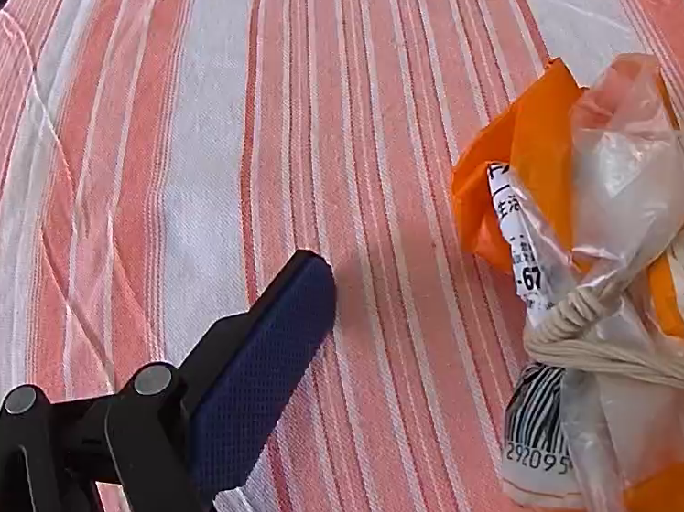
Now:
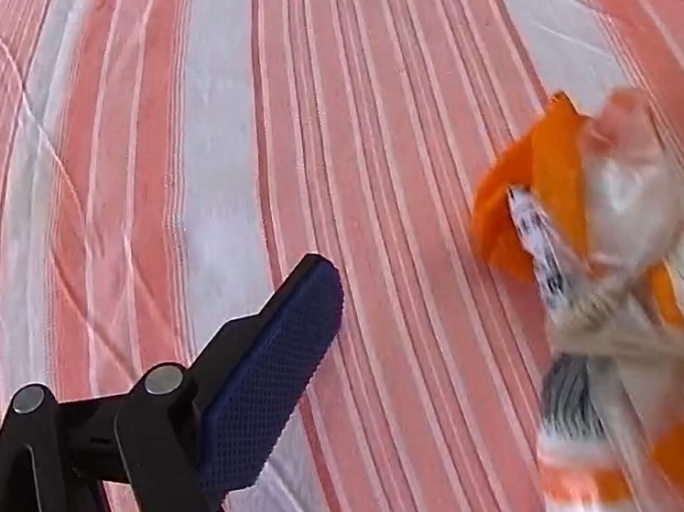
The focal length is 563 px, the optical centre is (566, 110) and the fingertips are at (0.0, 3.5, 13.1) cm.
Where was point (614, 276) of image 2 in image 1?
[602, 273]
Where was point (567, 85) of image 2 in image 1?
[572, 56]
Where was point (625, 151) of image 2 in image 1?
[625, 124]
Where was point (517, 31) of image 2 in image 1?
[529, 5]
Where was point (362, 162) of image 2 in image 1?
[349, 142]
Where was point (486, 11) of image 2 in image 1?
out of view
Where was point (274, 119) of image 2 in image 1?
[265, 98]
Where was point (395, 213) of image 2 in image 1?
[378, 197]
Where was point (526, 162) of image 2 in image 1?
[508, 136]
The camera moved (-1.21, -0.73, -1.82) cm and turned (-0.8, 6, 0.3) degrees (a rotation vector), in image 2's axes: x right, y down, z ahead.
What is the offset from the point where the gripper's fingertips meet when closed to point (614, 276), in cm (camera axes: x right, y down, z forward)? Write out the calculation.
In image 1: (602, 273)
Lens distortion: small
Corrected for the turn = (602, 273) rotated by (0.8, -6, -0.3) degrees = (544, 264)
Disparity in x = 544 - 614 = -70 px
Pixels from centre = 544 - 566 = -22 px
Depth = (focal length · move right - pixels from centre · move ahead) / disparity = (563 · (-1.21) - (-22) · (-1.82)) / (-70) = (-681.23 - 40.04) / (-70) = -721.27 / (-70) = 10.3 cm
Right of the camera = (x - centre x) · depth / focal length = (614 - 566) · 10.3 / 563 = 0.9 cm
Down from the camera = (y - centre y) · depth / focal length = (276 - 110) · 10.3 / 563 = 3.0 cm
Offset = (right, down, depth) - fingertips = (0.9, 3.0, 10.3) - (0.0, 3.5, 13.1) = (0.9, -0.5, -2.8) cm
Between the fingers? maybe
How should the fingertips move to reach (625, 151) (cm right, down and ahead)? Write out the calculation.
In image 1: (625, 124)
Lens distortion: small
Corrected for the turn = (625, 124) rotated by (0.8, -6, -0.3) degrees = (566, 116)
Disparity in x = 566 - 625 = -59 px
Pixels from centre = 566 - 566 = 0 px
Depth = (focal length · move right - pixels from centre · move ahead) / disparity = (563 · (-1.21) - 0 · (-1.82)) / (-59) = (-681.23 - 0) / (-59) = -681.23 / (-59) = 11.5 cm
Right of the camera = (x - centre x) · depth / focal length = (625 - 566) · 11.5 / 563 = 1.2 cm
Down from the camera = (y - centre y) · depth / focal length = (151 - 110) · 11.5 / 563 = 0.8 cm
Offset = (right, down, depth) - fingertips = (1.2, 0.8, 11.5) - (0.0, 3.5, 13.1) = (1.2, -2.7, -1.6) cm
Between the fingers? no
